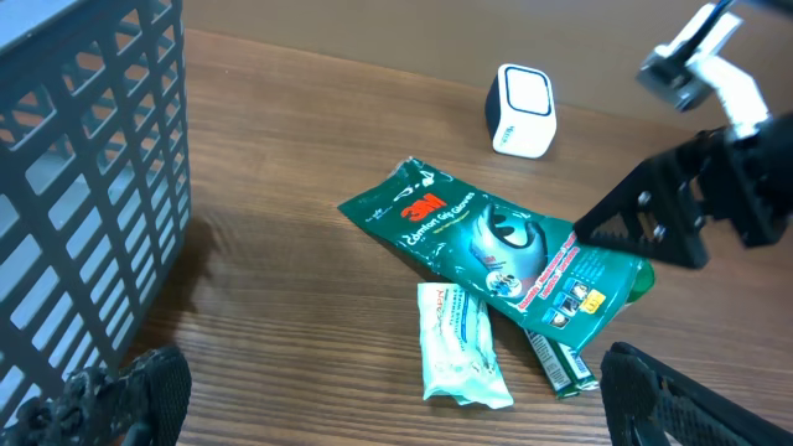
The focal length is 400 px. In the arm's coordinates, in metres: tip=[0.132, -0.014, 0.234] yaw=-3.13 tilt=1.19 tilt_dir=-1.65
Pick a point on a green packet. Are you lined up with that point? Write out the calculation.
Green packet: at (504, 249)
Where the gripper would land if it went straight down: below the image
Gap right in the image: about 0.153 m
Gap up in the image: about 0.211 m
Image right, in the arm's axes = (cos(yaw), sin(yaw)) = (cos(-3.13), sin(-3.13)) = (-1.000, -0.012)
Image up, in the arm's axes = (-sin(yaw), cos(yaw)) = (0.012, -1.000)
Move = gap right * image right + gap up * image up = 0.153 * (-1.000, -0.012) + 0.211 * (0.012, -1.000) = (-0.150, -0.213) m
New position = tip + move = (0.132, -0.014) + (-0.150, -0.213) = (-0.018, -0.227) m
Distance to move = sqrt((-0.150)^2 + (-0.213)^2) = 0.261 m
Lined up (within 0.02 m)? 0.261 >= 0.02, so no
